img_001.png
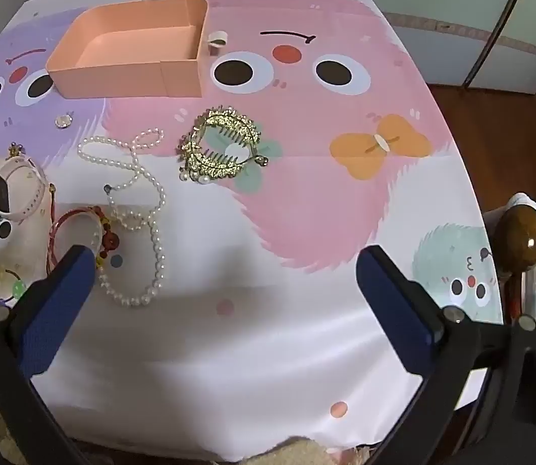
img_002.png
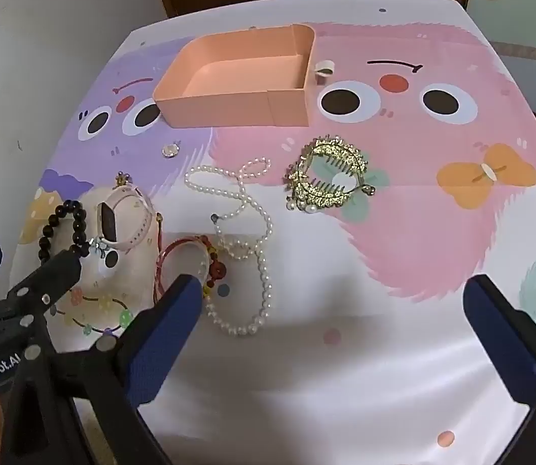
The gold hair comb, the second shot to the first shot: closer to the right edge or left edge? Left edge
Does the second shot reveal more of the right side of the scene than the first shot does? No
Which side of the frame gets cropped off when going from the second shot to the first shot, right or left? Left
